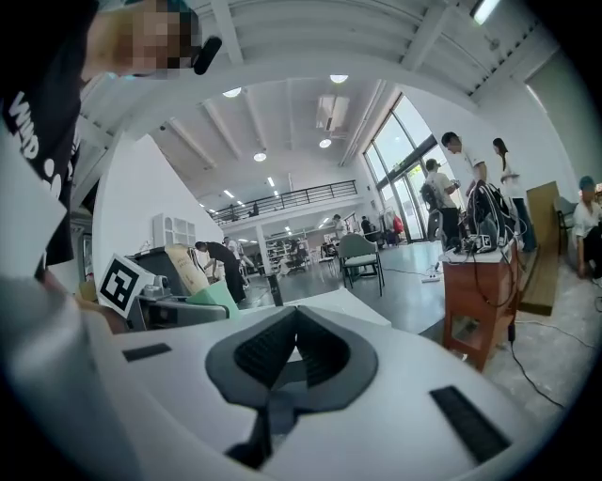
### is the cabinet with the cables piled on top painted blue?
No, it's reddish-brown

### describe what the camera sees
A fisheye view over a dark gripper into a bright, high-ceilinged hall with a mezzanine, where several people stand or work among chairs, tables and a cabinet piled with cables.

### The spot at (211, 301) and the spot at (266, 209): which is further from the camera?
spot at (266, 209)

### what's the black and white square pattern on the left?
A fiducial marker tag

